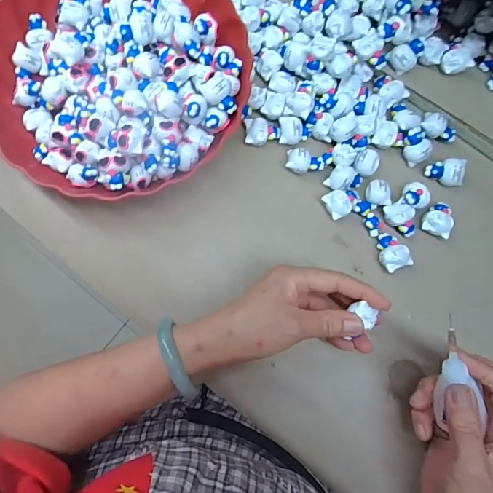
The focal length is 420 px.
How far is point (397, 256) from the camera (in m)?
0.366
